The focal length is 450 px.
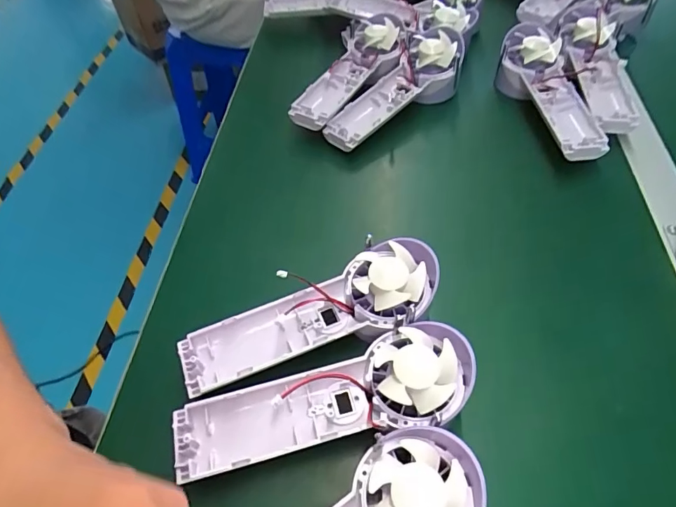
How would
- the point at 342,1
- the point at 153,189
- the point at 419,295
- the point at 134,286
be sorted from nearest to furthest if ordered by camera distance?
the point at 419,295, the point at 342,1, the point at 134,286, the point at 153,189

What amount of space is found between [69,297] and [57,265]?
0.14 metres

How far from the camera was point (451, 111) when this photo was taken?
486 millimetres

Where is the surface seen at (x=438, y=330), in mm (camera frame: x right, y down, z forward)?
(61, 47, 275)

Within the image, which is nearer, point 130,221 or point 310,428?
point 310,428

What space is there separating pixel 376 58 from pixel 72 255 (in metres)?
1.78

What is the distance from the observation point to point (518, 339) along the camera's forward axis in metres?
0.57

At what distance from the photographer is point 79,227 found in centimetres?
183.7

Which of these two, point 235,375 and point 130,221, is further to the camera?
point 130,221

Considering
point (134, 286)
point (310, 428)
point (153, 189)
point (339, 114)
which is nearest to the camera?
point (310, 428)

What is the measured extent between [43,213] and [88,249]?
0.997 ft

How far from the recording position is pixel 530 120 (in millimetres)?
451

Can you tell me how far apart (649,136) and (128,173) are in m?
1.70

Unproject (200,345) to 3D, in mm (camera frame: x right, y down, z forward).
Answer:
(-90, 60, 294)

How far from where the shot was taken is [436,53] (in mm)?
468

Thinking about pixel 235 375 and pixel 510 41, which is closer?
pixel 235 375

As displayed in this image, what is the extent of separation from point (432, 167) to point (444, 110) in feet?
0.20

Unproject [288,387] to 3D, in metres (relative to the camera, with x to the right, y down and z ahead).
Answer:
(-0.030, 0.081, 0.272)

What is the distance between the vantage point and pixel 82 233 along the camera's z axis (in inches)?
71.95

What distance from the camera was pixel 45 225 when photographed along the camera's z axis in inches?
73.82

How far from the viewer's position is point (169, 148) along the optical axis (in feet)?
4.95

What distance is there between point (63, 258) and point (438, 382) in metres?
2.00

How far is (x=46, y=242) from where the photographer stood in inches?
73.61
